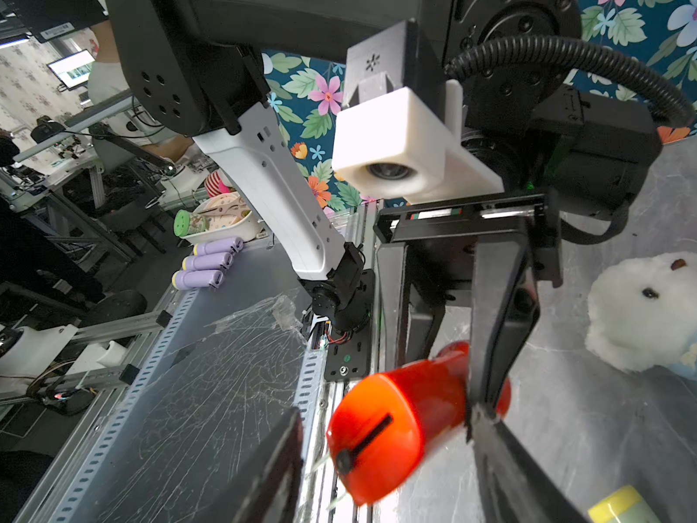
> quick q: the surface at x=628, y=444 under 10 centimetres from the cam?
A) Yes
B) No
B
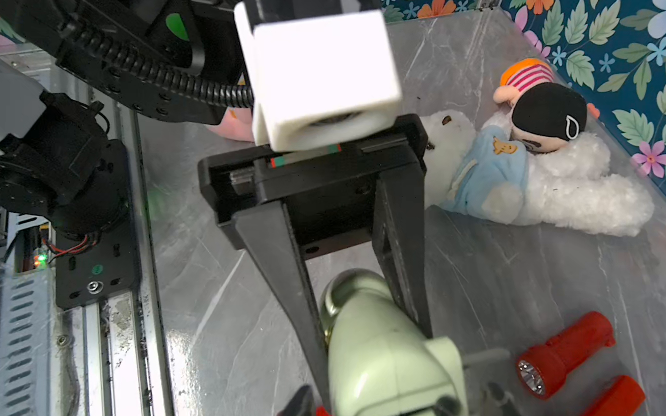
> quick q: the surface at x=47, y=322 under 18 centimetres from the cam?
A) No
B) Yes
A
